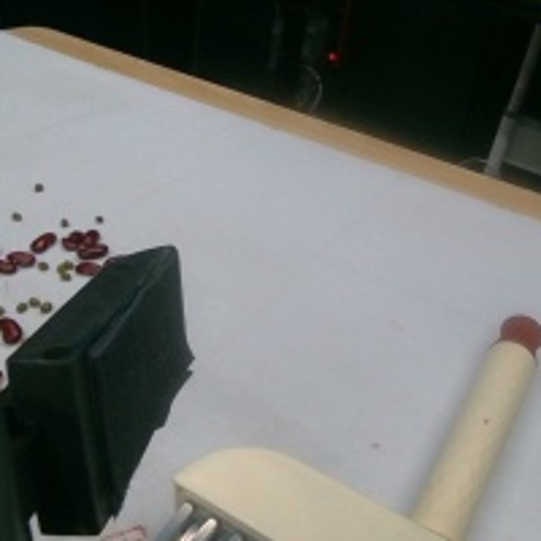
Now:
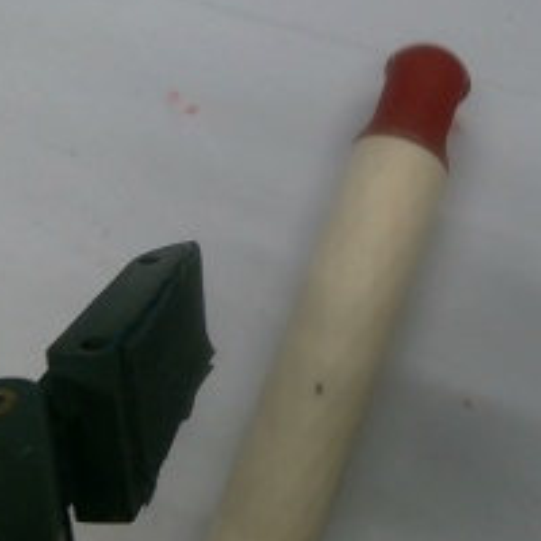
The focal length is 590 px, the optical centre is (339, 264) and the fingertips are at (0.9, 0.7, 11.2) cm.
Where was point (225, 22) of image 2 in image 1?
[418, 297]
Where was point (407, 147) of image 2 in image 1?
[518, 347]
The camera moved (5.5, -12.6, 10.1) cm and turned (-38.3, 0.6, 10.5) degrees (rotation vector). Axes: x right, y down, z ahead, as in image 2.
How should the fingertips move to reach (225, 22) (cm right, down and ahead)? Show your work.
Same point in image 1: (418, 297)
Lens distortion: small
With the camera's turn undone = (418, 297) rotated by (38.3, -0.6, -10.5) degrees = (392, -168)
Parallax in y = -168 − 22 = -190 px
Pixels from centre = -168 − 264 = -432 px
Depth = (focal length × move down − pixels from centre × move ahead) / parallax = (590 × (-12.6) − (-432) × 10.1) / (-190) = (-7434 − (-4363.2)) / (-190) = -3070.8 / (-190) = 16.2 cm
Right of the camera = (x − centre x) × depth / focal length = (225 − 339) × 16.2 / 590 = -3.1 cm
Down from the camera = (y − centre y) × depth / focal length = (22 − 264) × 16.2 / 590 = -6.6 cm
From the fingertips = (right, down, depth) − fingertips = (-3.1, -6.6, 16.2) − (0.9, 0.7, 11.2) = (-4.0, -7.3, 5.0) cm
Would closing now pinch that exact spot? no
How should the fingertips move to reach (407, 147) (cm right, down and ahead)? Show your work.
Same point in image 1: (518, 347)
Lens distortion: small
With the camera's turn undone = (518, 347) rotated by (38.3, -0.6, -10.5) degrees = (513, -121)
Parallax in y = -121 − 147 = -268 px
Pixels from centre = -121 − 264 = -385 px
Depth = (focal length × move down − pixels from centre × move ahead) / parallax = (590 × (-12.6) − (-385) × 10.1) / (-268) = (-7434 − (-3888.5)) / (-268) = -3545.5 / (-268) = 13.2 cm
Right of the camera = (x − centre x) × depth / focal length = (407 − 339) × 13.2 / 590 = 1.5 cm
Down from the camera = (y − centre y) × depth / focal length = (147 − 264) × 13.2 / 590 = -2.6 cm
From the fingertips = (right, down, depth) − fingertips = (1.5, -2.6, 13.2) − (0.9, 0.7, 11.2) = (0.6, -3.3, 2.0) cm
Would closing now pinch that exact spot? no
